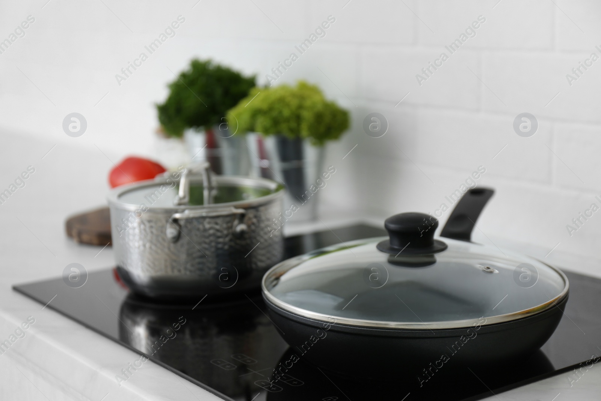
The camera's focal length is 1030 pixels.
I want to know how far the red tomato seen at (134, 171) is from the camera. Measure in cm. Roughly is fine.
146 cm
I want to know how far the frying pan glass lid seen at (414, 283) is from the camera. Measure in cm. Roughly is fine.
88 cm
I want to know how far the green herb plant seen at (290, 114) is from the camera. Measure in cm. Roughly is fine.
141 cm
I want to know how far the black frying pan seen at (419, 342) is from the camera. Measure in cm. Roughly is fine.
85 cm
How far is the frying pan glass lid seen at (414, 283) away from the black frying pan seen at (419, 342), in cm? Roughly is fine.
6 cm
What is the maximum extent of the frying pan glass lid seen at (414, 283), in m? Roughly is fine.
0.26 m
